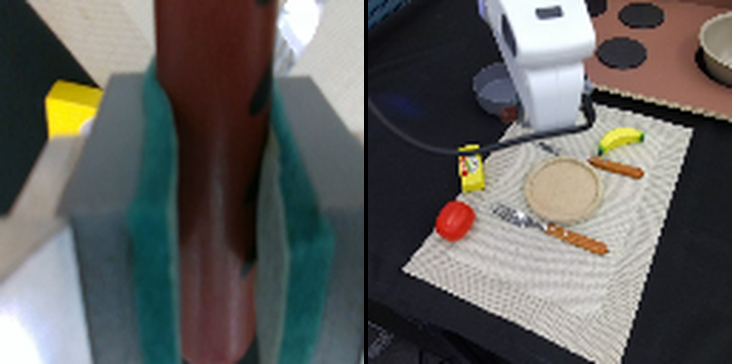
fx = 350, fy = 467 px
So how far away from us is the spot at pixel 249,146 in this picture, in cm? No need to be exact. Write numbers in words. Seven centimetres
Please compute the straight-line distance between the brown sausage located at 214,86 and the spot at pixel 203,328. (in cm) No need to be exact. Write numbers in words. Five centimetres
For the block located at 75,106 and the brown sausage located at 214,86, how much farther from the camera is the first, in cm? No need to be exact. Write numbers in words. Sixteen centimetres
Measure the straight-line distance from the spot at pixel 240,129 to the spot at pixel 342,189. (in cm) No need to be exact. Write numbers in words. Two centimetres
